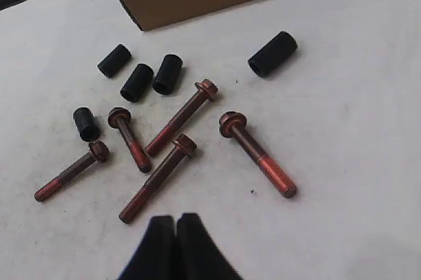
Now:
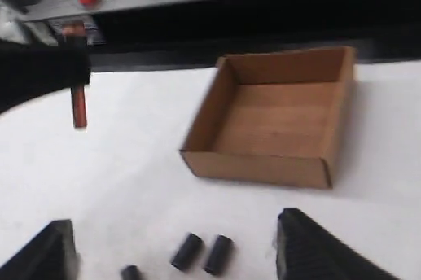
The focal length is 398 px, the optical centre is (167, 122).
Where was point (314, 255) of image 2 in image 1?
on the gripper
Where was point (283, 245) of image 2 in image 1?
on the gripper
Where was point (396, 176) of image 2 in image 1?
out of view
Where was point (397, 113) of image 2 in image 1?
out of view
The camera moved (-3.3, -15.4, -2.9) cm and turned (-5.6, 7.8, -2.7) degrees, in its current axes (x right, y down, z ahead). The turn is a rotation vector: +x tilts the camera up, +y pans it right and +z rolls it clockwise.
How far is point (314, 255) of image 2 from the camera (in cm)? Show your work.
Match in image 1: it moves with the camera, so can't triangulate
Depth by eye: about 8.8 cm
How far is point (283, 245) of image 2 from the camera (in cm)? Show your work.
Match in image 1: it moves with the camera, so can't triangulate
Depth by eye: about 9.4 cm
